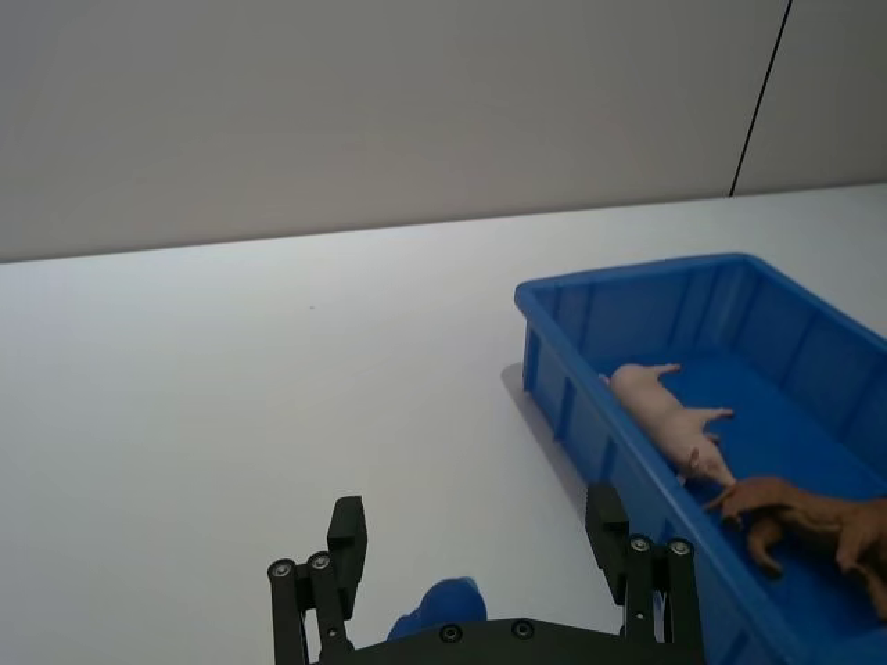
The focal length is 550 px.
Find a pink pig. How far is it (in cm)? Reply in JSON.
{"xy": [675, 428], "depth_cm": 28.8}
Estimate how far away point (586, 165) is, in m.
0.591
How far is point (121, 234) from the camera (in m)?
0.505
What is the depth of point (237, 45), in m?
0.448
